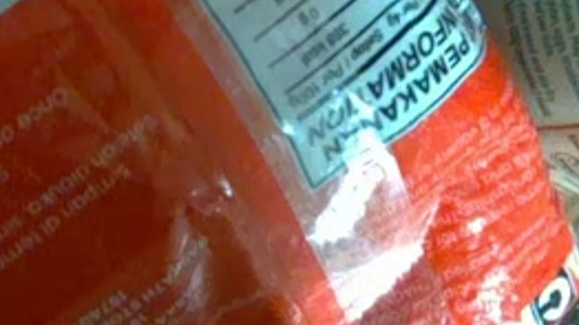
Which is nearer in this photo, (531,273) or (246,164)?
(246,164)

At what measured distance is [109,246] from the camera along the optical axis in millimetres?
76

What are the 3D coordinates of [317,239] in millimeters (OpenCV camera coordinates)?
(3, 9, 84)

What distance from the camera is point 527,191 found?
98 millimetres

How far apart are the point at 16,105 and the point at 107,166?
1.1cm

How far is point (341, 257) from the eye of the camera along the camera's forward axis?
0.284 ft

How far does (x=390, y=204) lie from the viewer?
0.290ft

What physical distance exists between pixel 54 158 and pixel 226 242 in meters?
0.02

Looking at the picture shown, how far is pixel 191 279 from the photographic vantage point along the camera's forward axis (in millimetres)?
80

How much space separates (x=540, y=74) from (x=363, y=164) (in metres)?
0.03

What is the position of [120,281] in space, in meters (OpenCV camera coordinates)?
(-0.018, 0.013, 0.077)

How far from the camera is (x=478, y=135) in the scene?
9.3 centimetres

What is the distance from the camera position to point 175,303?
8.0cm

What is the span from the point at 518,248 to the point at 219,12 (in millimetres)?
52

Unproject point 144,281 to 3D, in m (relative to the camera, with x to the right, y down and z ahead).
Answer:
(-0.016, 0.013, 0.078)

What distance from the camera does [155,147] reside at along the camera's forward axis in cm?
7.6

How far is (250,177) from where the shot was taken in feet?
0.26

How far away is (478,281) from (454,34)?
0.107 ft

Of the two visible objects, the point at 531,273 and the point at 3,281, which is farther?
the point at 531,273

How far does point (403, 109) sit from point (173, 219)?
0.03 meters
